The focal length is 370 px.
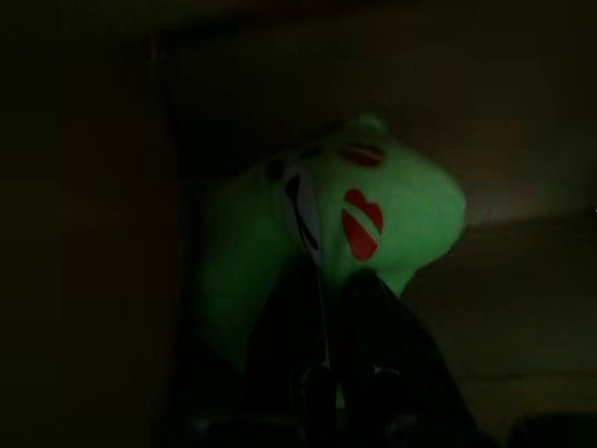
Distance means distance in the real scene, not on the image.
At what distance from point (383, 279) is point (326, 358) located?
0.03 metres

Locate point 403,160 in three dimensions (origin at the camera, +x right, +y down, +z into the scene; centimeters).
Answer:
(2.9, -1.7, 9.7)

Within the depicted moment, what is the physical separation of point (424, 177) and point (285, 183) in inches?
1.41

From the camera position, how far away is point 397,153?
0.10 m

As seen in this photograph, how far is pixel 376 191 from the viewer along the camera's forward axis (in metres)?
0.09

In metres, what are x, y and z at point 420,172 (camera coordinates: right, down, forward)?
(0.033, -0.013, 0.096)

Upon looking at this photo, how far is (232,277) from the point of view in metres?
0.11

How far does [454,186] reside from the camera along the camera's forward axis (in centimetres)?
10.2

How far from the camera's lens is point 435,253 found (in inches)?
3.94

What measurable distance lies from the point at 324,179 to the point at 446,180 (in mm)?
37

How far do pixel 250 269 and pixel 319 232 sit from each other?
0.03m

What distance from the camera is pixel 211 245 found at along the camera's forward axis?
11.5 centimetres

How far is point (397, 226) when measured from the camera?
0.283 feet

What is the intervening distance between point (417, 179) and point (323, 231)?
1.18 inches

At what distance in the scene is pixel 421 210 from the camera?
0.298ft

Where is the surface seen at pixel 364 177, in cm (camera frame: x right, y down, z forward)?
(1.6, -1.1, 8.7)

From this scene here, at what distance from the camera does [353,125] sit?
121mm
